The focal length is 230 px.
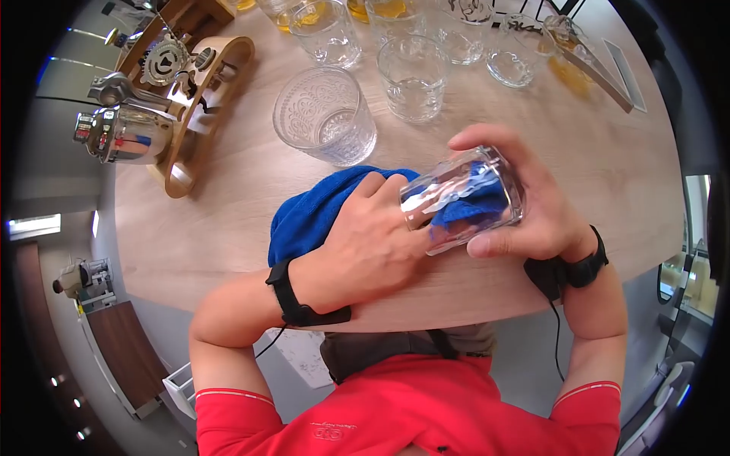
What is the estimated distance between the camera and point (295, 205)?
9.20 inches

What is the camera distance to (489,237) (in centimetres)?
15.4

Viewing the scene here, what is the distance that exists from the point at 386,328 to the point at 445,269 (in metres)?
0.105

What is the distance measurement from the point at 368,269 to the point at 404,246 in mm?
36

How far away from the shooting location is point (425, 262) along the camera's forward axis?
0.256 m

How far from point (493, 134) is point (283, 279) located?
214 millimetres

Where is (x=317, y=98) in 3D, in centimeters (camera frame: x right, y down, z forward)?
(-5.3, -13.1, 20.8)

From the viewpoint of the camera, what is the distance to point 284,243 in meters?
0.237

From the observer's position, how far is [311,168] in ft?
0.896

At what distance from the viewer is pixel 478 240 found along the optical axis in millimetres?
157

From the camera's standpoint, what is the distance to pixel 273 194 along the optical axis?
11.08 inches

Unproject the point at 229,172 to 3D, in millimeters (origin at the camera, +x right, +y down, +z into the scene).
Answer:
(-204, -78, 291)

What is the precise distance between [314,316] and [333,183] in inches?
5.30

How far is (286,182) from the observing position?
0.914 feet

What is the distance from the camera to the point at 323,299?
0.204 meters

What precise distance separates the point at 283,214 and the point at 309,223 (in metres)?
0.034

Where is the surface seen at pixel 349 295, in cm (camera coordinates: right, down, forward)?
(-1.7, 6.4, 20.5)

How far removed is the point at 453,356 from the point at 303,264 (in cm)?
31.5
